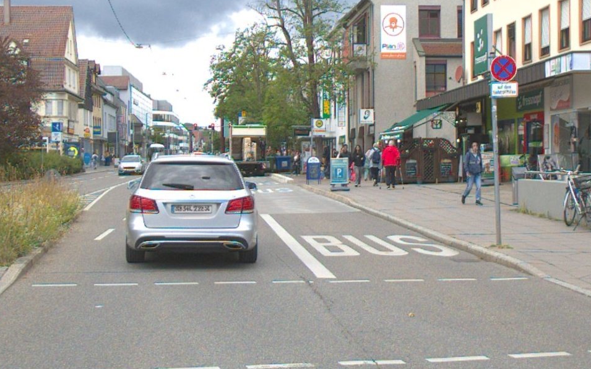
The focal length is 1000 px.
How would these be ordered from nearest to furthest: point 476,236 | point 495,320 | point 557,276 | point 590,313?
point 495,320 < point 590,313 < point 557,276 < point 476,236

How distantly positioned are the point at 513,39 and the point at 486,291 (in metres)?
30.3

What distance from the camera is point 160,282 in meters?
11.7

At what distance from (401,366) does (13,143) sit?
59407 millimetres

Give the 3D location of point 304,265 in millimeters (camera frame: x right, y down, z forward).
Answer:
(132, 1057, 13771)

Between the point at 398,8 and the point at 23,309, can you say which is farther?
the point at 398,8

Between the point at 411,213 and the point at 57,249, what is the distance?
9.83 meters

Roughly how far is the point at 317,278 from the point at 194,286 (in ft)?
5.16

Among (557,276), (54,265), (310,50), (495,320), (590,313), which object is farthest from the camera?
(310,50)

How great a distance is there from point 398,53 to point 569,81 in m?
26.9

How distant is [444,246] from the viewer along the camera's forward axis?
16744 mm

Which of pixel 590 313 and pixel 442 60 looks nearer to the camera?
pixel 590 313

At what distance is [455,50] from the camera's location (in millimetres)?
58118

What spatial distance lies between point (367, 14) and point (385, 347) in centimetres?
5540

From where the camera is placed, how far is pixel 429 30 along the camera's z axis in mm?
59100

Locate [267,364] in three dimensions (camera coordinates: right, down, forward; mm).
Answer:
(-201, 1253, 7324)

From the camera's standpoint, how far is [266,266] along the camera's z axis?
13.7 meters

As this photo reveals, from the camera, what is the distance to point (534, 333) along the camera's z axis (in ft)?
28.4

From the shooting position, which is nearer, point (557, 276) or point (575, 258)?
point (557, 276)

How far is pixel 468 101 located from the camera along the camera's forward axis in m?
46.1

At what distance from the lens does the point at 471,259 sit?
1466 cm

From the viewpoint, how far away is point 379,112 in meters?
58.8

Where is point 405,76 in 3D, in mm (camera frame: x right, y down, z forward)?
(6471, -6110, 58888)
